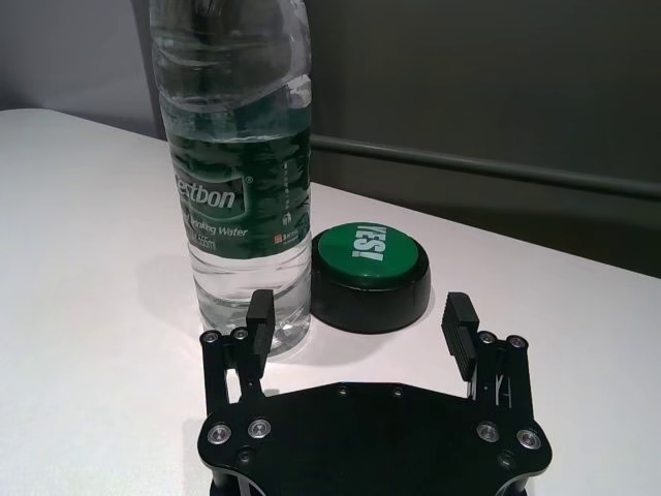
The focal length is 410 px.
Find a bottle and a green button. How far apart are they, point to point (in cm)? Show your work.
Bottle: at (230, 57), depth ≈ 14.4 cm
Green button: at (370, 255), depth ≈ 25.5 cm
Gap in the image plane ≈ 9.3 cm
Depth gap = 25.5 - 14.4 = 11.1 cm
Distance = √(gap in the image plane² + depth gap²) = √(9.3² + 11.1²) = 14.5 cm
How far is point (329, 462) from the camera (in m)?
0.094
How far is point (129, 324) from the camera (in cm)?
24.7
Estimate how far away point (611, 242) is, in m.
0.791
